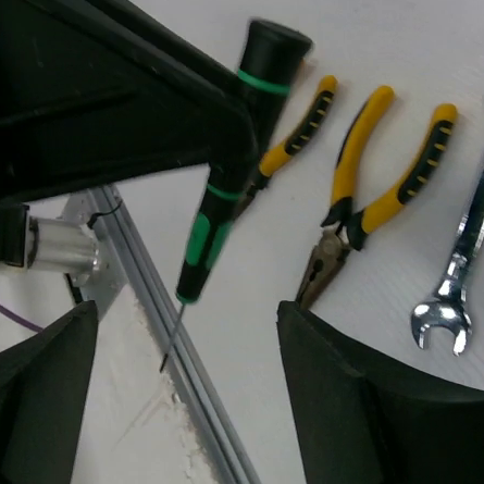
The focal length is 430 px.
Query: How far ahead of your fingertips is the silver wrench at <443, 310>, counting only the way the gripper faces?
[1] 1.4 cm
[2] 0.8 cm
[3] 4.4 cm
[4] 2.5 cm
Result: 3
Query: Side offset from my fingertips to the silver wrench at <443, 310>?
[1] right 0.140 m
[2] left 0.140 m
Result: 1
